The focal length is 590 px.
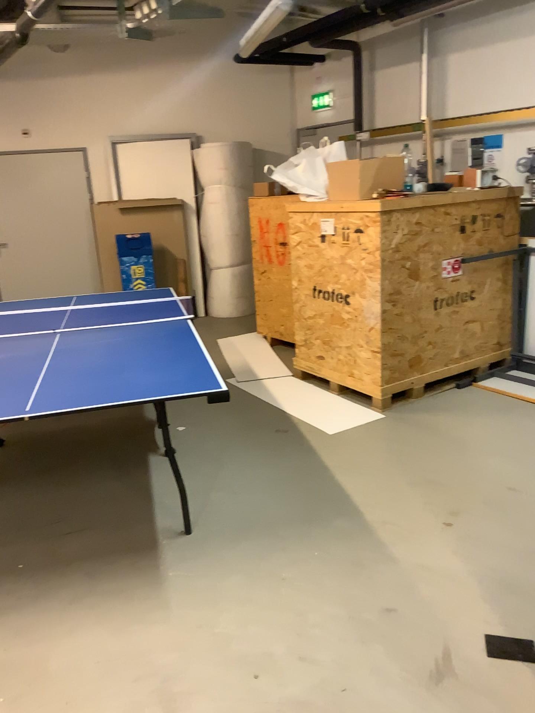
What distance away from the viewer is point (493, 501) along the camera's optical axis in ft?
9.20

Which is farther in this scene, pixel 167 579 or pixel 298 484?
pixel 298 484

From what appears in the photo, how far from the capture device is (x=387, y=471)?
10.4ft

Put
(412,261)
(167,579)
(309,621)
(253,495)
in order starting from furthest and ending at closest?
(412,261) → (253,495) → (167,579) → (309,621)

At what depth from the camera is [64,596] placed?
2324mm

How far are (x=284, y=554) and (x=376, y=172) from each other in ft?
8.02

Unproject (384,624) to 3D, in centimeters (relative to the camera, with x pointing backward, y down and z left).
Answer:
(-208, 97, -42)

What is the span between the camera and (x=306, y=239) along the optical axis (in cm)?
437

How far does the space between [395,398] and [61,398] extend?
8.31 ft

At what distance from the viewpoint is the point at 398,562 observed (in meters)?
2.41

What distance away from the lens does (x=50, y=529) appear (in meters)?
2.81

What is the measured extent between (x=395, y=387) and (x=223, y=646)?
2.40 metres

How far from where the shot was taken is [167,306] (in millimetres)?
3668

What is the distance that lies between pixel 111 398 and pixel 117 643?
87 centimetres

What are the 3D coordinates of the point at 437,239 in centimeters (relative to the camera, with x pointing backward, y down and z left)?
(-402, -74, -116)

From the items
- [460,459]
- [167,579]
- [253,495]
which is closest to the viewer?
[167,579]

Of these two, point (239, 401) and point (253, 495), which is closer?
point (253, 495)

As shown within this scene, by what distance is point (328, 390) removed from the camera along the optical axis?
4.42 metres

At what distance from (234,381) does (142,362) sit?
6.50ft

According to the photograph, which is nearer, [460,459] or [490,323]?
[460,459]

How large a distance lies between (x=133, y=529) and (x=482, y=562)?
1.53 m

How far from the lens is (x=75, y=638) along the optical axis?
2104 millimetres

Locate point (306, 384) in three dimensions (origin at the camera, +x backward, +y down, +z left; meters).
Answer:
(-4.56, 0.28, -0.31)
